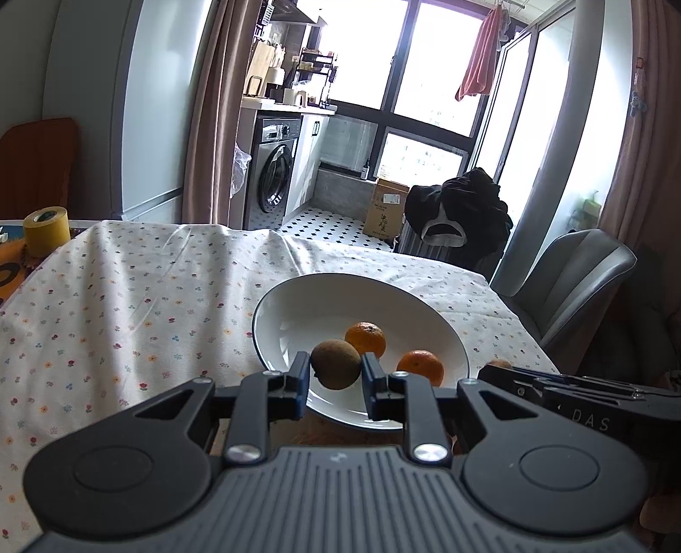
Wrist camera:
Distance of the spot at pixel 491,345 from the lens in inches?
about 14.8 inches
Compute the depth of the brown kiwi at 336,363 in camera coordinates. Measure in inches.
about 5.5 inches
For this photo, is the white bowl at 323,298 or the spot at pixel 147,208 closer to the camera?
the white bowl at 323,298
how much deeper in the frame is the spot at pixel 363,68 than the spot at pixel 500,82
Measure in inches.
about 17.0 inches
Depth to the grey chair at 568,272, please. Measure in inches.
about 38.4 inches
